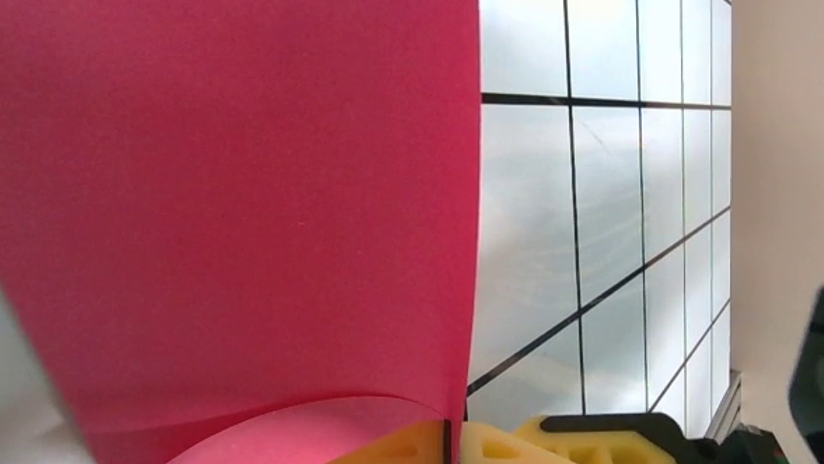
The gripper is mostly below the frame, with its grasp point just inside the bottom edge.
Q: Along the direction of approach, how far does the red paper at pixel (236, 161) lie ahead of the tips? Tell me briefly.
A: The red paper at pixel (236, 161): 41 millimetres.
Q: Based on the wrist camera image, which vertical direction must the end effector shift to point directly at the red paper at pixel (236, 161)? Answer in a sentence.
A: Shift up, then it points at the red paper at pixel (236, 161).
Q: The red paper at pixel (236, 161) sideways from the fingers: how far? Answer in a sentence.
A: My estimate is 44 millimetres to the left.
